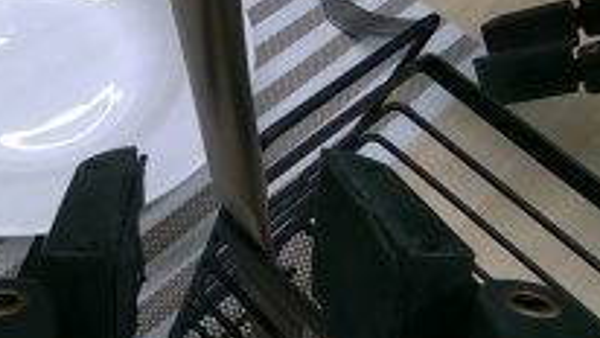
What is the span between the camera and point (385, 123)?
33.9 cm

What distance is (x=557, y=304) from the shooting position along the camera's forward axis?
74mm

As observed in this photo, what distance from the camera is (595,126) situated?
38.0 cm

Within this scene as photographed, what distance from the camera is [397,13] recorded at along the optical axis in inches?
15.44

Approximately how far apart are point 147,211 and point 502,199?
0.17 m

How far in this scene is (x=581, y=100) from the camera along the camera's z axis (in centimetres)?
38.9

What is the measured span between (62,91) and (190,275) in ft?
0.35

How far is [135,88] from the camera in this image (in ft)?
0.97

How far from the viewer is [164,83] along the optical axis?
11.60 inches

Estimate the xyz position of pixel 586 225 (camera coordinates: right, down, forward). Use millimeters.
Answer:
(136, 28, 339)

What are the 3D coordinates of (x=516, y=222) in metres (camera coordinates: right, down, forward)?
(0.101, 0.026, 0.328)

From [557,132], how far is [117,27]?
0.24 metres

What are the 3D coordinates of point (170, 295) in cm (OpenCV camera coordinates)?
(-5.4, 5.2, 25.5)

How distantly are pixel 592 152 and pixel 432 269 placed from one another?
32.3 centimetres

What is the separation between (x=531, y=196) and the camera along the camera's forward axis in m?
0.34

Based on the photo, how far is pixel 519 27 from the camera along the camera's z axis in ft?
1.08
